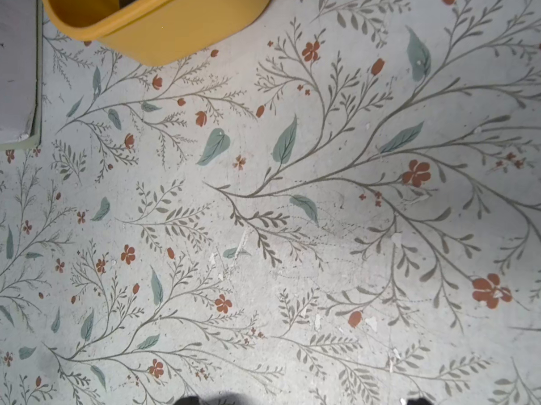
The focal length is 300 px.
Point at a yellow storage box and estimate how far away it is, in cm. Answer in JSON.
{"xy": [188, 14], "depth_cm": 19.3}
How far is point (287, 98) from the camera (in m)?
0.215
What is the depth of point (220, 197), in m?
0.236
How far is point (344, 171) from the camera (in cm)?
20.2
